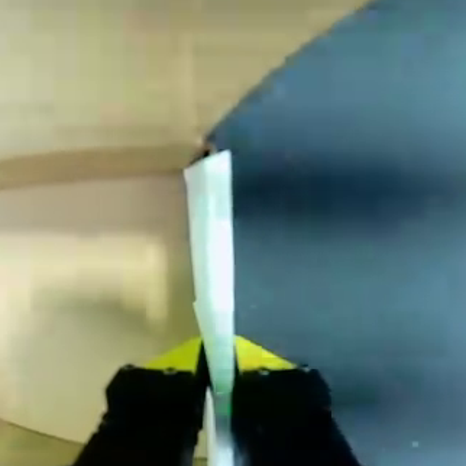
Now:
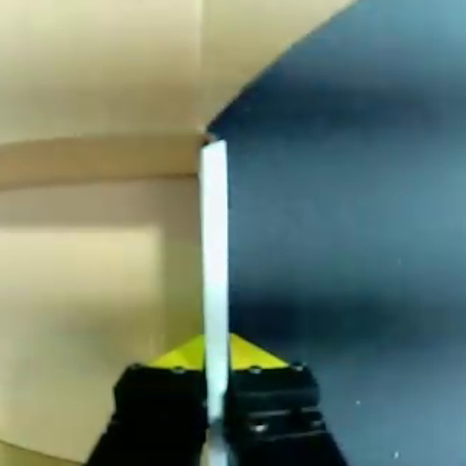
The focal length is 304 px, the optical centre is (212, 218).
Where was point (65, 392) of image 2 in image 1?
[91, 383]
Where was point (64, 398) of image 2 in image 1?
[90, 389]
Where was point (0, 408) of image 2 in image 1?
[25, 399]
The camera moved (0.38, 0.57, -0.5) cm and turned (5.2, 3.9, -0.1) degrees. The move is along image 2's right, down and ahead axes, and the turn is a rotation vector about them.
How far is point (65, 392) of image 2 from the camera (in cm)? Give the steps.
In image 1: (91, 383)
Lens distortion: too large to triangulate
Depth ≈ 10.4 cm
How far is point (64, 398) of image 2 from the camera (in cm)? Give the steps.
In image 1: (90, 389)
Lens distortion: too large to triangulate
Depth ≈ 10.4 cm
